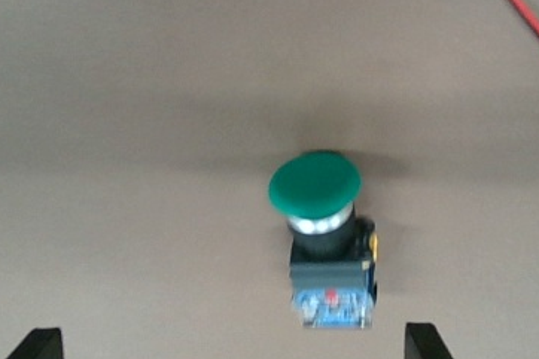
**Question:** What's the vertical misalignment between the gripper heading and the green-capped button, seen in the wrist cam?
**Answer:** 0.03 m up.

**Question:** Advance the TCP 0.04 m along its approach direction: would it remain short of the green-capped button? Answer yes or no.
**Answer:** Yes.

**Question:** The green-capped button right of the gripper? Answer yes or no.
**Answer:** Yes.

